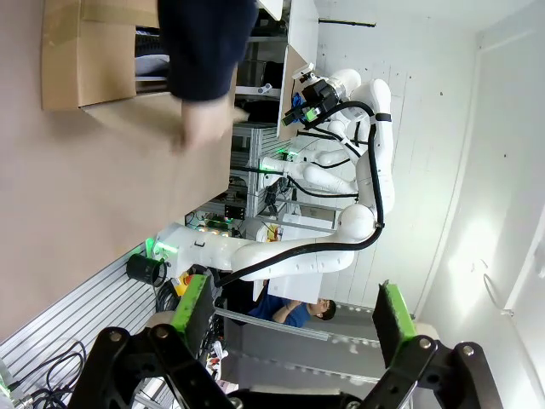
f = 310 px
Prompt: What is the depth value of the spot at (283, 181)?
Response: approx. 2.47 meters

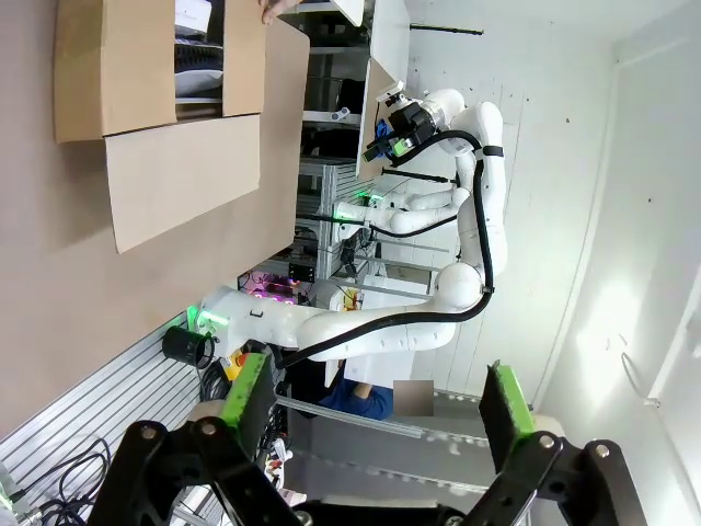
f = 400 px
Prompt: What is the depth value of the spot at (437, 240)?
Response: approx. 3.14 meters

